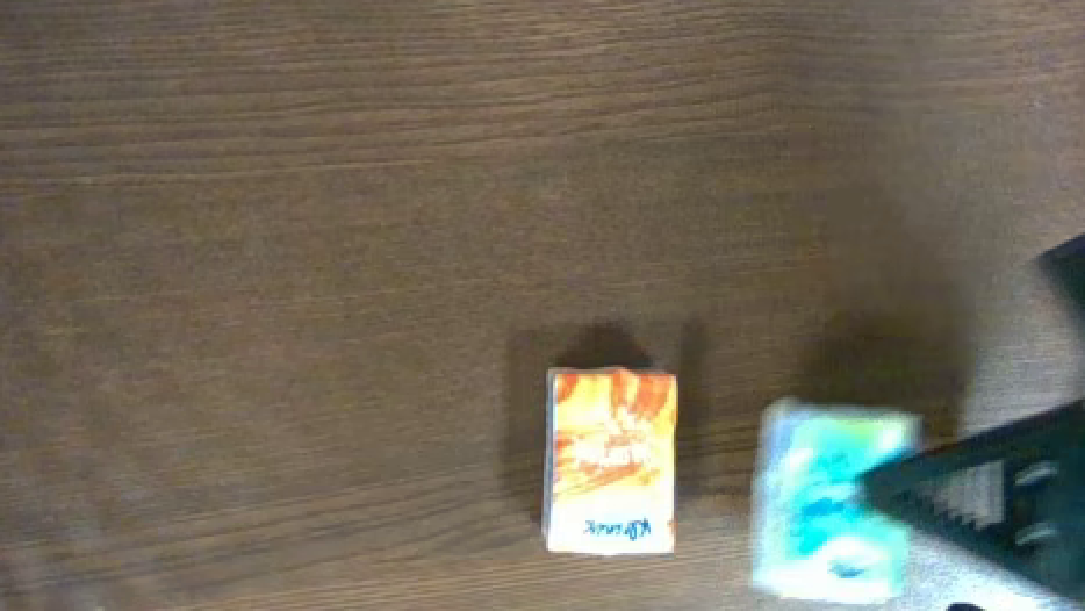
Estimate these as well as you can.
Asked which side of the orange pack at (x=609, y=405) the teal packet at (x=828, y=544) is on, which answer would be a lie, left or right? -> Left
Which side of the teal packet at (x=828, y=544), right or left from the camera's view, can a gripper come in from sideways with no risk of bumping the orange pack at (x=609, y=405)? -> Right
